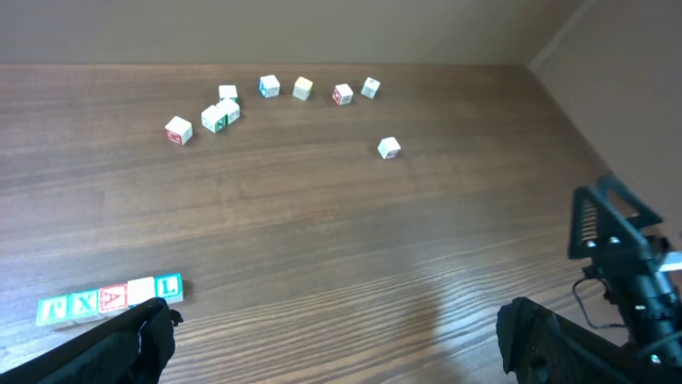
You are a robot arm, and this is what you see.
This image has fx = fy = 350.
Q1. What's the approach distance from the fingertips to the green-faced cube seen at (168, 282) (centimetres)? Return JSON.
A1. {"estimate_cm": 27.7}

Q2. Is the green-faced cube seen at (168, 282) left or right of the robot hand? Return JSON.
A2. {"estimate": "left"}

